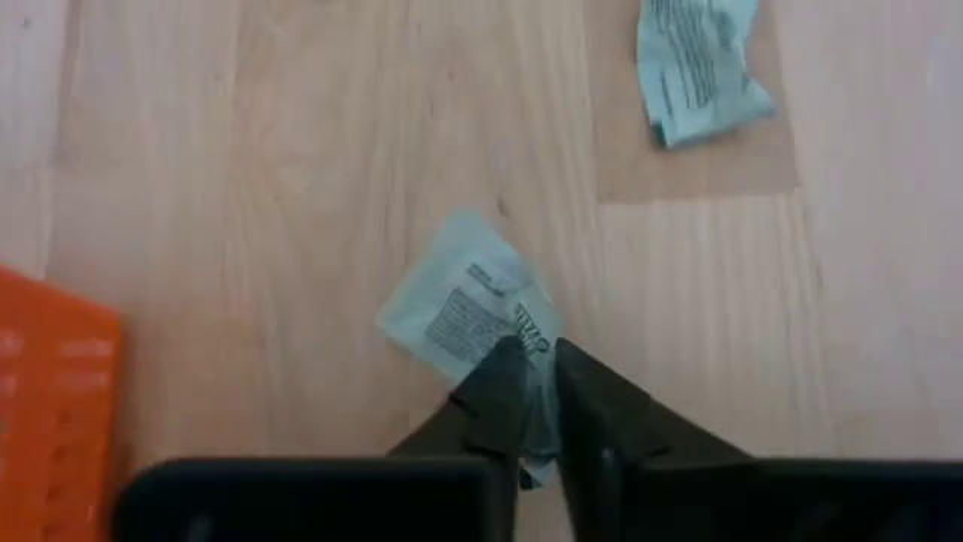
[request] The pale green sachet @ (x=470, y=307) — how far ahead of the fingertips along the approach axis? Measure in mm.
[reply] 9 mm
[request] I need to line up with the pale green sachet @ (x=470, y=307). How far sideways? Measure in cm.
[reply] 1.4 cm left
